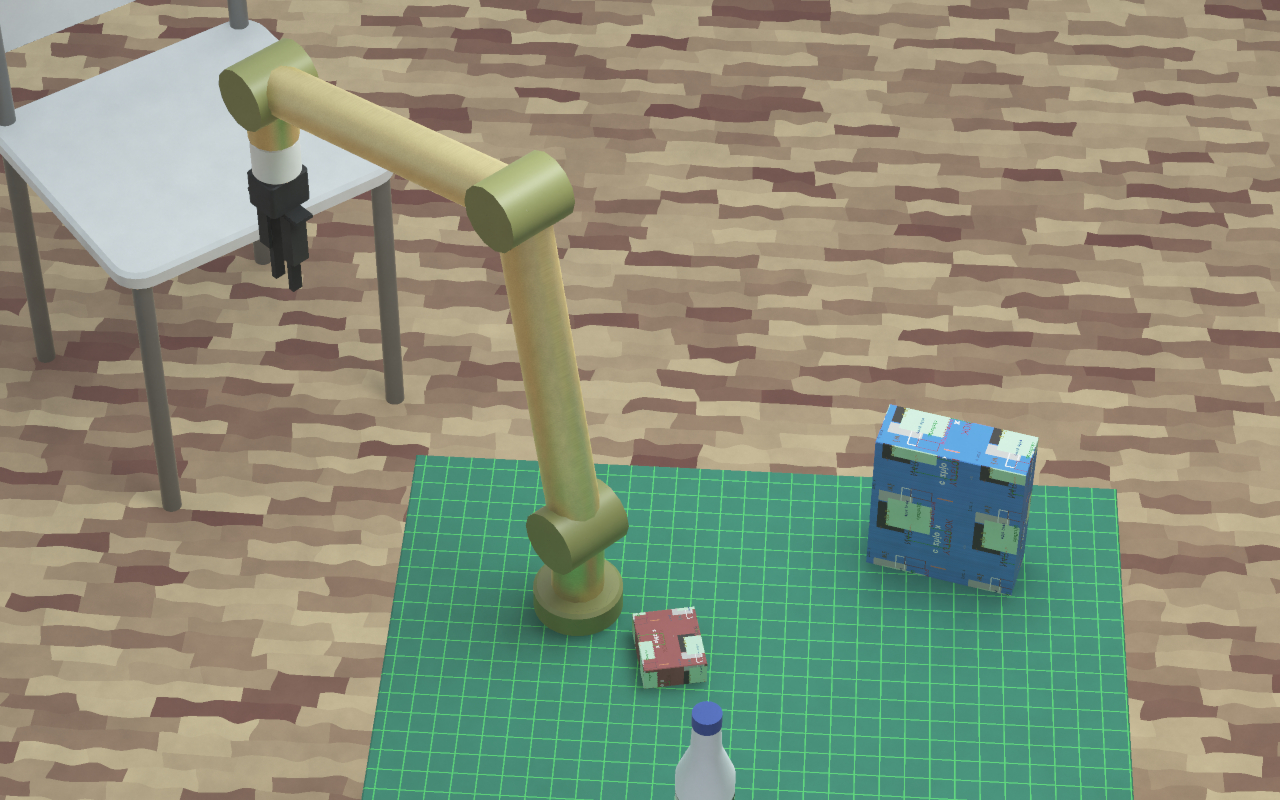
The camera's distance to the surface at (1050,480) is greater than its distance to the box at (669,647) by 1.2 m.
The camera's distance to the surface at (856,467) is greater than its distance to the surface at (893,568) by 1.1 m.
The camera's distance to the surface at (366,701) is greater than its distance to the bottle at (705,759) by 1.2 m.
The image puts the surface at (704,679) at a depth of 3.5 m.
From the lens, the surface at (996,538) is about 3.5 m away.
